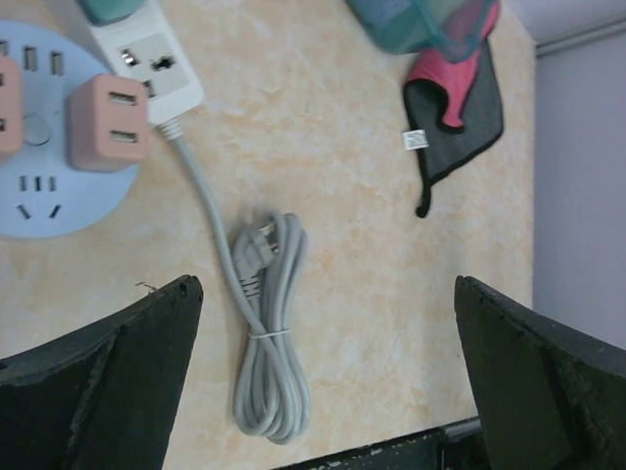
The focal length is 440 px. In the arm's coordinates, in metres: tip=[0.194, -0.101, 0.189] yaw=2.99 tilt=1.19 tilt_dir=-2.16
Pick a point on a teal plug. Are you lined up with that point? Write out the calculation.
Teal plug: at (106, 5)
Spot straight below the gripper: (121, 283)
Error right in the image: about -0.040 m
Error up in the image: about 0.140 m
Image right, in the arm's axes = (cos(yaw), sin(yaw)) = (cos(2.99), sin(2.99)) = (-0.989, 0.151)
Image up, in the arm's axes = (-sin(yaw), cos(yaw)) = (-0.151, -0.989)
Move = error right * image right + error up * image up = -0.040 * (-0.989, 0.151) + 0.140 * (-0.151, -0.989) = (0.018, -0.144) m
Target = tip + move = (0.194, -0.101) + (0.018, -0.144) = (0.212, -0.245) m
Length of the move = sqrt(0.018^2 + (-0.144)^2) = 0.145 m
Lined up (within 0.02 m)? 0.145 >= 0.02, so no
